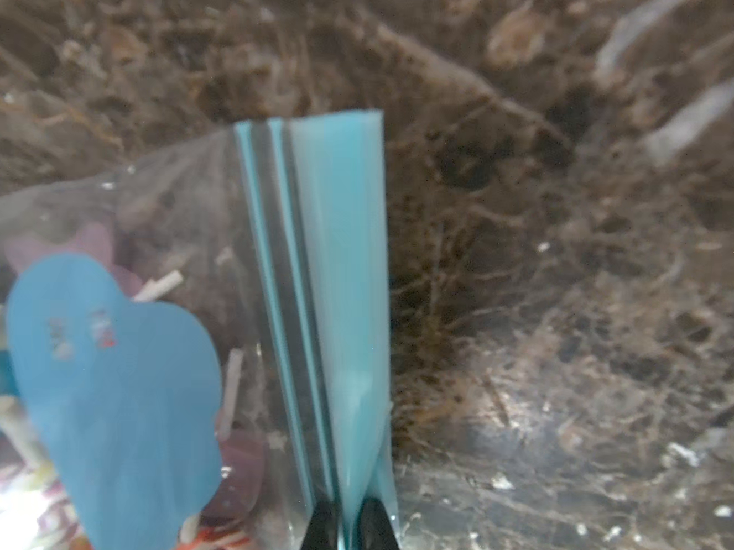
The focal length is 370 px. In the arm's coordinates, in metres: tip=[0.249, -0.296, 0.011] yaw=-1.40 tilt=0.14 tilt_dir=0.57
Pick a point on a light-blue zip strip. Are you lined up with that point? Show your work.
Light-blue zip strip: at (241, 127)
Spot straight below the gripper: (346, 517)
Error right in the image: about -0.019 m
Error up in the image: about 0.086 m
Image right, in the arm's axes = (cos(yaw), sin(yaw)) = (cos(-1.40), sin(-1.40)) = (0.170, -0.985)
Image up, in the arm's axes = (-sin(yaw), cos(yaw)) = (0.985, 0.170)
Move = error right * image right + error up * image up = -0.019 * (0.170, -0.985) + 0.086 * (0.985, 0.170) = (0.081, 0.033) m
Goal = tip + move = (0.249, -0.296) + (0.081, 0.033) = (0.330, -0.263) m
Distance to move = sqrt(0.081^2 + 0.033^2) = 0.087 m
Lined up (within 0.02 m)? 0.087 >= 0.02, so no
